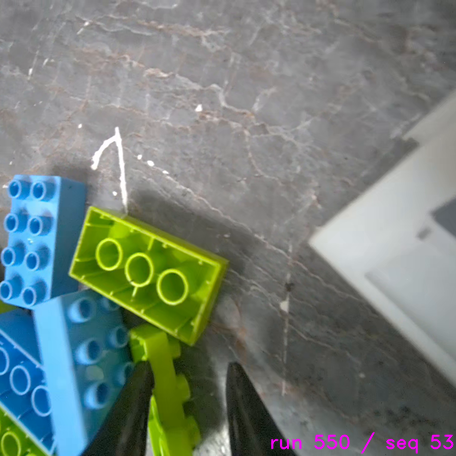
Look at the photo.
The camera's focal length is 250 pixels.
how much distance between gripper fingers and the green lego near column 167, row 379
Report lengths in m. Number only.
0.016

